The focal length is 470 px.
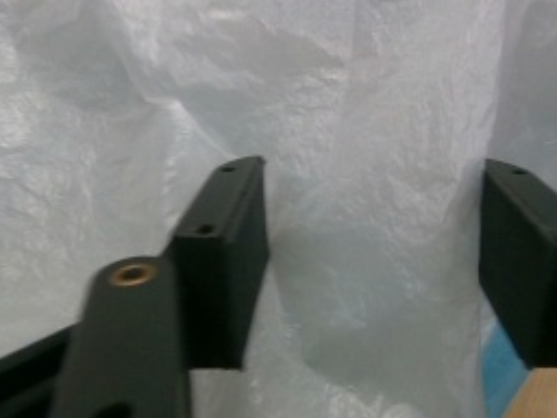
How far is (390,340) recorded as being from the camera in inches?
4.12

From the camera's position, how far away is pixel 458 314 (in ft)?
0.34

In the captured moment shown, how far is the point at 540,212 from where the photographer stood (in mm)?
77

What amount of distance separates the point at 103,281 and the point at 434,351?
71 millimetres

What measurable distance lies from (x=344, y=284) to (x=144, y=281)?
0.05 m

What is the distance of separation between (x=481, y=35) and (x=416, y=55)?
0.02m

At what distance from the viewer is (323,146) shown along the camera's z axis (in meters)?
0.12

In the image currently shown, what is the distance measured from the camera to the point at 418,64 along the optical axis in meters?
0.12

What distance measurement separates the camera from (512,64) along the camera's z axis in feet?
0.39

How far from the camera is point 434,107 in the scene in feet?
0.36

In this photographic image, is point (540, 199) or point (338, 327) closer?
point (540, 199)

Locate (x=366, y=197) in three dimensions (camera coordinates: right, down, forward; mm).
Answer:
(21, -3, 108)

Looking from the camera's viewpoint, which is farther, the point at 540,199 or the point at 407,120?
the point at 407,120

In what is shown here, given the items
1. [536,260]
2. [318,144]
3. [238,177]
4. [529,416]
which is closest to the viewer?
[536,260]

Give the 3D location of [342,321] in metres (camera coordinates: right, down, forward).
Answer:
(0.015, 0.026, 0.108)

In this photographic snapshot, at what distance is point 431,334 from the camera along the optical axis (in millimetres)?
103

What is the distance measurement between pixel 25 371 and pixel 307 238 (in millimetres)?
63

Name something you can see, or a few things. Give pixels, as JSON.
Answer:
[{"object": "crinkled white film", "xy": [370, 166]}]
